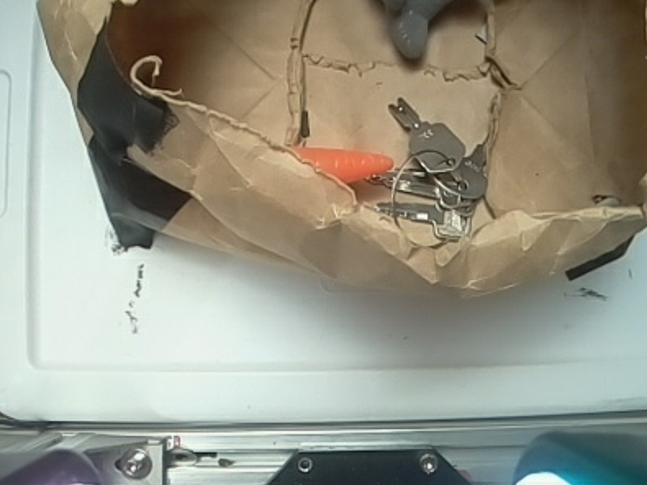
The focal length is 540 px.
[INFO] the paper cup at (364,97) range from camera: not in frame
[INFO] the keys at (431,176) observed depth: 11.3in
